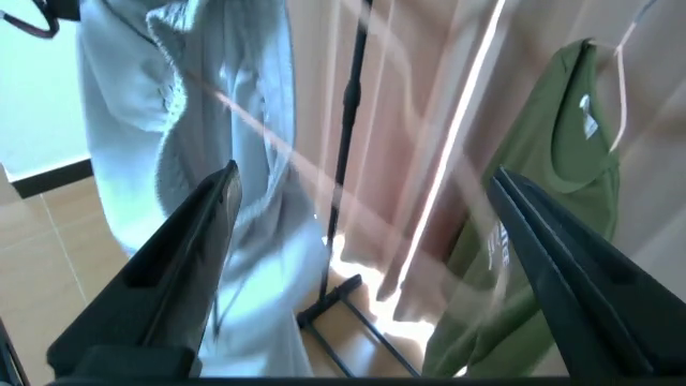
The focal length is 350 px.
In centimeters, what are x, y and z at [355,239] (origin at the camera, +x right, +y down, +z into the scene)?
(5.7, 16.1, 125.7)

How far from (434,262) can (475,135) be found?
41.2 cm

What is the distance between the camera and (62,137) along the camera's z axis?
147.2 centimetres

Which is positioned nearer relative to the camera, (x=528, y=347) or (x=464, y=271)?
(x=528, y=347)

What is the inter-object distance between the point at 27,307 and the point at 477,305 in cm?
142.2

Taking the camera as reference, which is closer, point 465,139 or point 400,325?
point 465,139

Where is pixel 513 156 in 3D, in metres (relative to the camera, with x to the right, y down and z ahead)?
(0.245, -0.054, 0.490)

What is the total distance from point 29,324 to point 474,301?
136.9 centimetres

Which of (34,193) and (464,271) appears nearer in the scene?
(464,271)

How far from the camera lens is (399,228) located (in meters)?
1.028

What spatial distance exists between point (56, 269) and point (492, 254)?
4.847 ft

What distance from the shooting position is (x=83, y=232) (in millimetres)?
1384

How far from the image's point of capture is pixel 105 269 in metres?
1.281

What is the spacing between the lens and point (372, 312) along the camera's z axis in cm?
125.1

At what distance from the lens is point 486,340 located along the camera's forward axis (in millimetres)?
403

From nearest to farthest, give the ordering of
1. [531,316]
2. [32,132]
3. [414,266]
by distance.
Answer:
[531,316]
[414,266]
[32,132]

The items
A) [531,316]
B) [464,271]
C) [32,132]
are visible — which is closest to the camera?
[531,316]

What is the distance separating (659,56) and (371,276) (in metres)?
1.015

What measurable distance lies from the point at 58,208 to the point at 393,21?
1536 mm

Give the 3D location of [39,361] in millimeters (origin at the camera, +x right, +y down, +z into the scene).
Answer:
(-904, 504, 1051)

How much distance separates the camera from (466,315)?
535mm

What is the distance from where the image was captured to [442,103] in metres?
0.702

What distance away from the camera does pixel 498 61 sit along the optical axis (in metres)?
0.584
